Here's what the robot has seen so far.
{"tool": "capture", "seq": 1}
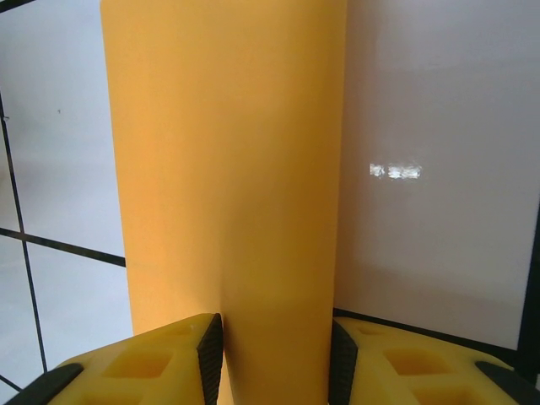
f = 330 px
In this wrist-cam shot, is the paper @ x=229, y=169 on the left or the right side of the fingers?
left

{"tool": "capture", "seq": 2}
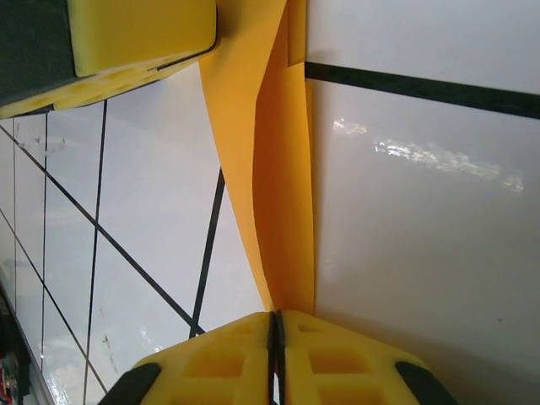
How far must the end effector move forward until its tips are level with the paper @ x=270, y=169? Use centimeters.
2.0cm

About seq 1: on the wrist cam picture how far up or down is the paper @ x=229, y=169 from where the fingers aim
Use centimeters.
up 4.4cm

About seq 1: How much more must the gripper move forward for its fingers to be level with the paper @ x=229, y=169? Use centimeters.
1.0cm

